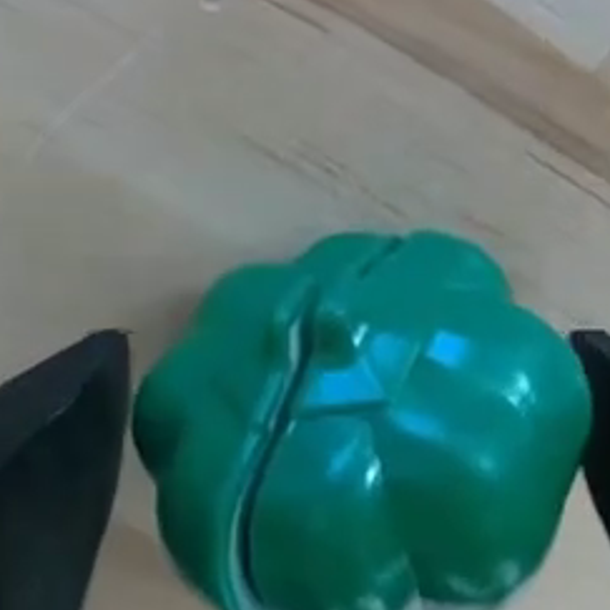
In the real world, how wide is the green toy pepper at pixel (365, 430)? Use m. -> 0.045 m
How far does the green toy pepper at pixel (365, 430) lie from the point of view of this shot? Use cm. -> 7.7 cm
